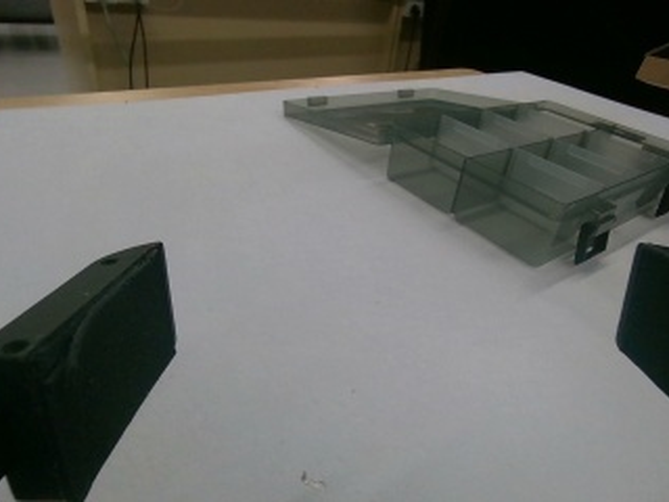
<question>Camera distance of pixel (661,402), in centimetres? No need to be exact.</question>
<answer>Somewhere near 18 centimetres.</answer>
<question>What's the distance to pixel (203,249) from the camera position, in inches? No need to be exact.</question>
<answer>It's 9 inches away.</answer>
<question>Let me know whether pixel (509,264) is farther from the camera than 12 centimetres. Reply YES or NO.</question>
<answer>YES</answer>
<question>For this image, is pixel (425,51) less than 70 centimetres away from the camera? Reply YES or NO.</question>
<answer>NO</answer>
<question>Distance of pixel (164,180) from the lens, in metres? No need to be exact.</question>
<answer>Pixel (164,180) sits about 0.29 metres away.</answer>
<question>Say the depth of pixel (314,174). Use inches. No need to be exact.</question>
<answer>Approximately 12 inches.</answer>
